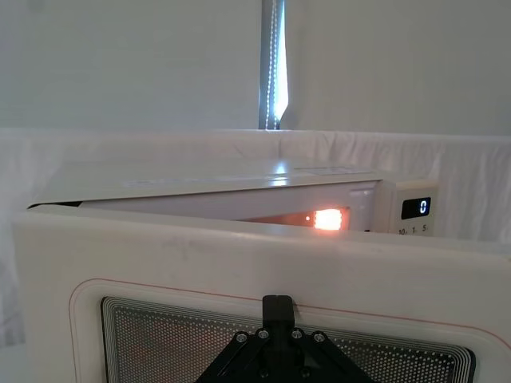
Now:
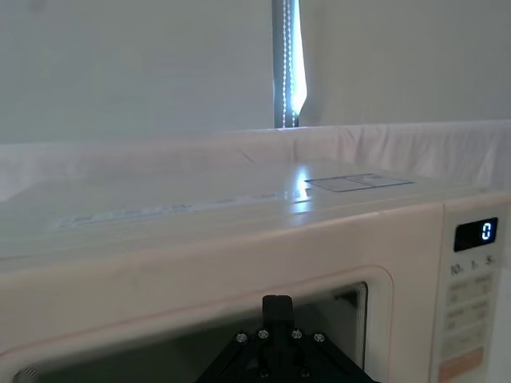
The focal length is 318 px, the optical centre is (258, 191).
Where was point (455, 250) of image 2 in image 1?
[402, 218]
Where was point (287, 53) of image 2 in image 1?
[272, 66]
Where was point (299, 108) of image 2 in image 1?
[281, 113]
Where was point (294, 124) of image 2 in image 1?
[275, 128]
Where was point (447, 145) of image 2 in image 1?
[403, 153]
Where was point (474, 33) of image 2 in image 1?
[427, 61]
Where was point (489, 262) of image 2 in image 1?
[424, 229]
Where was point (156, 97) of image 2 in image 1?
[156, 95]
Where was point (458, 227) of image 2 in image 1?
[404, 201]
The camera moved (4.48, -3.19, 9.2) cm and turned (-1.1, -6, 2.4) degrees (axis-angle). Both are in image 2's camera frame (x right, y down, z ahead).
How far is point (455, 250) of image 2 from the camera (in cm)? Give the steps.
Same point in image 1: (402, 218)
Lens distortion: small
Corrected for the turn = (402, 218) rotated by (1.1, 6, -2.4) degrees = (445, 206)
Disparity in y = 206 - 250 = -44 px
Pixels from centre = 206 - 191 = 15 px
Depth = (focal length * move down - pixels from centre * move ahead) / disparity = (318 * (-3.19) - 15 * 9.2) / (-44) = (-1014.42 - 138) / (-44) = -1152.42 / (-44) = 26.2 cm
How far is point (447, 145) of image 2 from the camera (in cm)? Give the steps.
Same point in image 1: (403, 153)
Lens distortion: small
Corrected for the turn = (403, 153) rotated by (1.1, 6, -2.4) degrees = (444, 137)
Disparity in y = 137 - 145 = -8 px, too small to triangulate
Depth ≈ 69.5 cm
